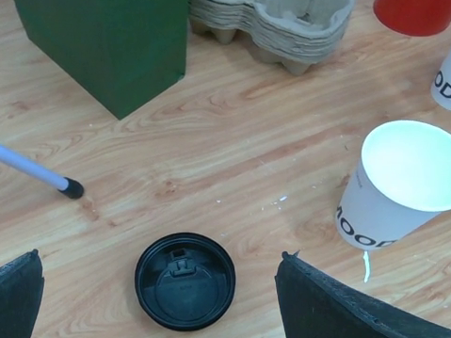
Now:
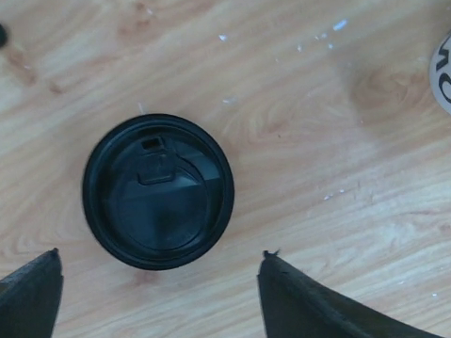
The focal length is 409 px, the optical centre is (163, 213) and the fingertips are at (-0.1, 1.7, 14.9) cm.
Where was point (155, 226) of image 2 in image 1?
[182, 304]
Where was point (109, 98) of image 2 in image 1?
[148, 230]
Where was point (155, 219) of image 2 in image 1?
[182, 299]
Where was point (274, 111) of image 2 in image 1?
[252, 241]
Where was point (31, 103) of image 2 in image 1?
[94, 231]
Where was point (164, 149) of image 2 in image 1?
[187, 256]
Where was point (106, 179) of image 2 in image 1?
[148, 274]
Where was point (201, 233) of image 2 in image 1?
[213, 309]
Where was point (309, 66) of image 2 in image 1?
[269, 218]
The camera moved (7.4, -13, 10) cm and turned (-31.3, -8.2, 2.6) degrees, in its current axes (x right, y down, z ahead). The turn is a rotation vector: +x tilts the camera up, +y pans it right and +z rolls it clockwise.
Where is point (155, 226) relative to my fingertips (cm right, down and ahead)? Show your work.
In image 1: (182, 304)
Lens distortion: small
With the camera's turn undone = (182, 304) rotated by (31.3, 8.2, -2.6) degrees = (244, 71)
Disparity in y = 71 - 226 = -155 px
Pixels from centre = 71 - 213 = -142 px
Depth = (focal length * move down - pixels from centre * move ahead) / disparity = (409 * (-13) - (-142) * 10) / (-155) = (-5317 - (-1420)) / (-155) = -3897 / (-155) = 25.1 cm
Right of the camera = (x - centre x) * depth / focal length = (155 - 163) * 25.1 / 409 = -0.5 cm
Down from the camera = (y - centre y) * depth / focal length = (226 - 213) * 25.1 / 409 = 0.8 cm
From the fingertips = (right, down, depth) - fingertips = (-0.5, 0.8, 25.1) - (-0.1, 1.7, 14.9) = (-0.4, -0.9, 10.2) cm
Would the fingertips close on that exact spot? no
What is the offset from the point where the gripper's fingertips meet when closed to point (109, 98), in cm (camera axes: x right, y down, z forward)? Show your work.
In image 1: (148, 230)
Lens distortion: small
With the camera's turn undone = (148, 230) rotated by (31.3, 8.2, -2.6) degrees = (206, -15)
Disparity in y = -15 - 98 = -113 px
Pixels from centre = -15 - 213 = -228 px
Depth = (focal length * move down - pixels from centre * move ahead) / disparity = (409 * (-13) - (-228) * 10) / (-113) = (-5317 - (-2280)) / (-113) = -3037 / (-113) = 26.9 cm
Right of the camera = (x - centre x) * depth / focal length = (109 - 163) * 26.9 / 409 = -3.6 cm
Down from the camera = (y - centre y) * depth / focal length = (98 - 213) * 26.9 / 409 = -7.6 cm
From the fingertips = (right, down, depth) - fingertips = (-3.6, -7.6, 26.9) - (-0.1, 1.7, 14.9) = (-3.5, -9.3, 12.0) cm
Would the fingertips close on that exact spot? no
